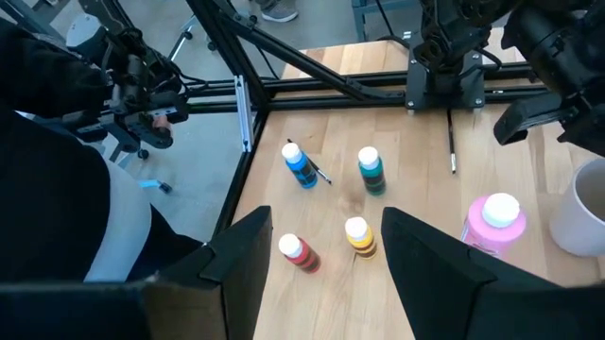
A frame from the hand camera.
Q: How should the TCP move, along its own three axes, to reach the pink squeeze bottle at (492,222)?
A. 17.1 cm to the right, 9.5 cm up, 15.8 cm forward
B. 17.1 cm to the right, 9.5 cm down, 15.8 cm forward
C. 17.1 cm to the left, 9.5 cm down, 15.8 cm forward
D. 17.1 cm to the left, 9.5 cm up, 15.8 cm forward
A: B
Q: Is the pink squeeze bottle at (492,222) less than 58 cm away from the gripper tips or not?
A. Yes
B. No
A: A
